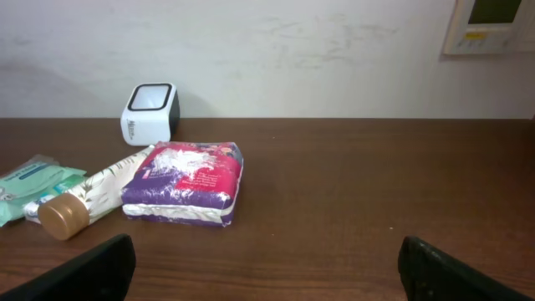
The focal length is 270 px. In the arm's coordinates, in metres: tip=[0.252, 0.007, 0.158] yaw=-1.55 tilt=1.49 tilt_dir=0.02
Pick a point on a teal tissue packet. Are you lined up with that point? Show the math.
Teal tissue packet: at (22, 184)
Spot straight below the gripper: below the image
Gap right in the image ~ -0.311 m
Gap up in the image ~ 0.207 m
Image right, in the arm's axes = (cos(yaw), sin(yaw)) = (cos(-1.55), sin(-1.55)) = (0.021, -1.000)
Image up, in the arm's axes = (-sin(yaw), cos(yaw)) = (1.000, 0.021)
Move = gap right * image right + gap up * image up = -0.311 * (0.021, -1.000) + 0.207 * (1.000, 0.021) = (0.200, 0.315) m
New position = tip + move = (0.252, 0.007) + (0.200, 0.315) = (0.452, 0.322) m
Distance to move = sqrt(0.200**2 + 0.315**2) = 0.373 m
Lined up (within 0.02 m)? 0.373 >= 0.02, so no
